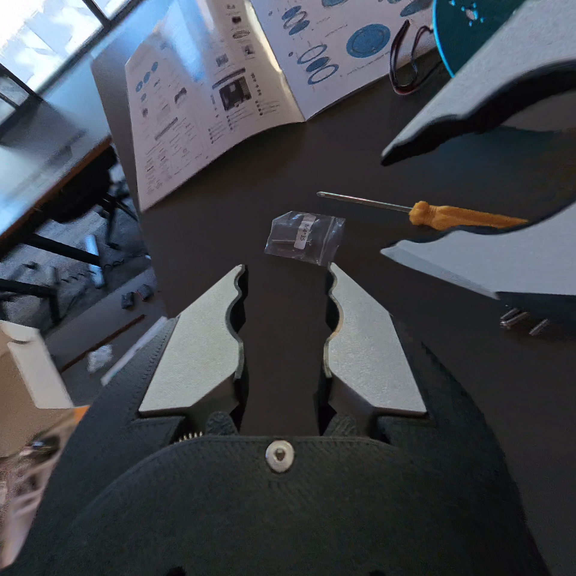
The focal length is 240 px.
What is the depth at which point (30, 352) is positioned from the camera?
72.5 cm

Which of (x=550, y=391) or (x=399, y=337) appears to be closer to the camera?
(x=399, y=337)

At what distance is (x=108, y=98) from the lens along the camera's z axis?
1.187 ft

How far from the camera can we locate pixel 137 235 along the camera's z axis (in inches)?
78.26

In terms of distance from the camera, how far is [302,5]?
10.57 inches

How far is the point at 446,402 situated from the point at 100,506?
0.08 meters

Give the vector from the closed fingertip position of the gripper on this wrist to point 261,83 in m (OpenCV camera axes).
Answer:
(-0.027, -0.197, 0.096)

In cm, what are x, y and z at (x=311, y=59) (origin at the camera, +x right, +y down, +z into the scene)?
(2.4, -23.3, 24.6)

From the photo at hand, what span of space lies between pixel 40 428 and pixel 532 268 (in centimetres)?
117.9

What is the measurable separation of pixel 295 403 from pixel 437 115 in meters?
0.18

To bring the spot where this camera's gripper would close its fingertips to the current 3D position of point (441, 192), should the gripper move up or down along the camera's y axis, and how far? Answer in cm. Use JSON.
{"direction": "up", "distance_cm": 5.6}

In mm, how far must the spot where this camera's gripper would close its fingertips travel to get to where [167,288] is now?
147

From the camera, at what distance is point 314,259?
196 millimetres

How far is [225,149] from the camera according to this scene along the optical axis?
0.24 m

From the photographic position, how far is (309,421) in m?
0.17

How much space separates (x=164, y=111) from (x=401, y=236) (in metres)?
0.32

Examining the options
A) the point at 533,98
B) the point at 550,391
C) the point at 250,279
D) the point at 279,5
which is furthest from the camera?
the point at 279,5

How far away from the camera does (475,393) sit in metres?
0.14

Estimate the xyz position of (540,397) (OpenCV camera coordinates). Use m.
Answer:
(0.142, 0.062, 0.136)

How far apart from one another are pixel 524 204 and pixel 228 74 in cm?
29.9

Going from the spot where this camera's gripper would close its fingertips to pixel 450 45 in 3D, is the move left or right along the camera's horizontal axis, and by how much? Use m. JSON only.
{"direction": "right", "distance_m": 0.096}

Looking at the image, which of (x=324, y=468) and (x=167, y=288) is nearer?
(x=324, y=468)

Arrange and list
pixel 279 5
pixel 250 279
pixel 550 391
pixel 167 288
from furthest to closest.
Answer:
pixel 279 5 > pixel 167 288 > pixel 250 279 > pixel 550 391

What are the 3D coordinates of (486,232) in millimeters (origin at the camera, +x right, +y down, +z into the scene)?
(64, -18, 78)

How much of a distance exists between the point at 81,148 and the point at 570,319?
1.65 metres

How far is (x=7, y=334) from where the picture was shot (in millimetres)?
709

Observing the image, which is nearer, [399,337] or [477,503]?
[477,503]
